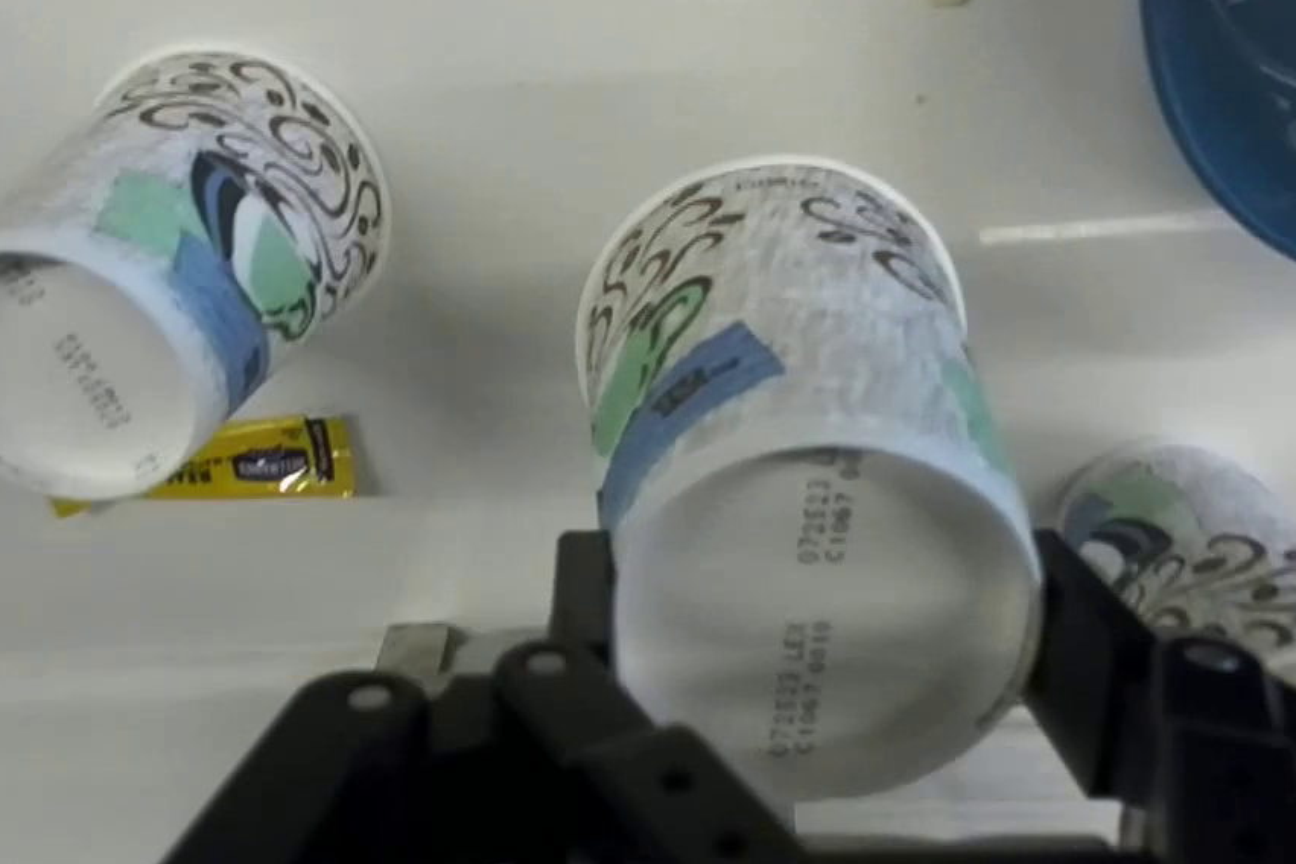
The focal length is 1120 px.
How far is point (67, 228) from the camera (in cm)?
22.0
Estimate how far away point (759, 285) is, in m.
0.179
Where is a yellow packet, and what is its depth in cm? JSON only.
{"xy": [280, 457], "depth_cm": 36.8}
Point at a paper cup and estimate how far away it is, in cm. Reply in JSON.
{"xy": [186, 241], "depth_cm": 23.6}
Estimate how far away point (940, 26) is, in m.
0.290
